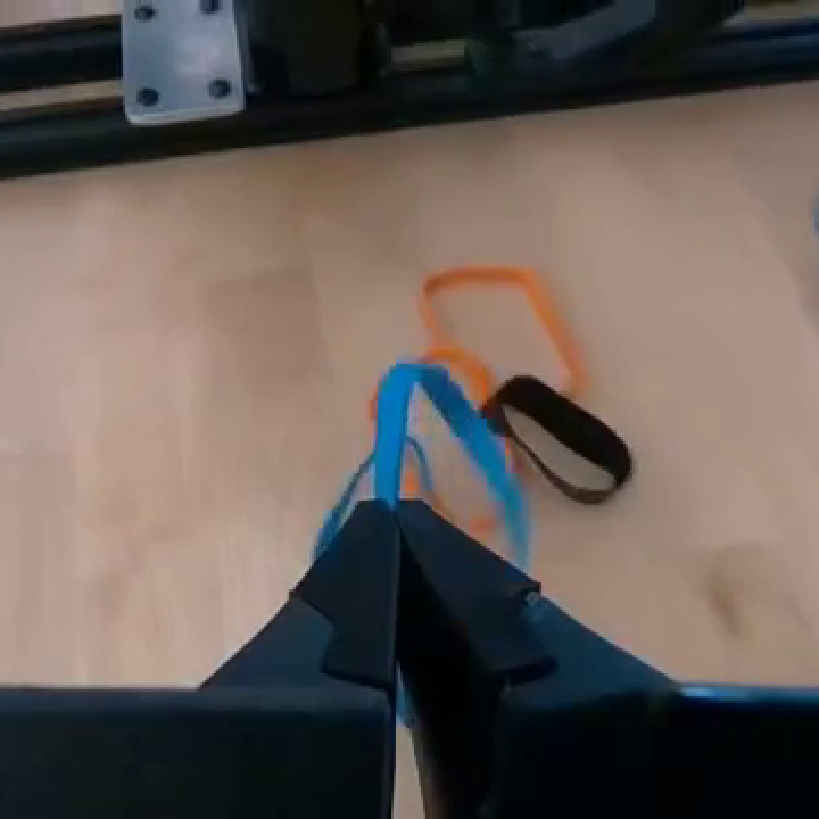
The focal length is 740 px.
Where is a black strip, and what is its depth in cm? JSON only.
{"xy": [583, 433], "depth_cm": 24.7}
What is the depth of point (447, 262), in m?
0.29
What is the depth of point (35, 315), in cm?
28.9
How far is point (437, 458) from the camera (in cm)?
25.8
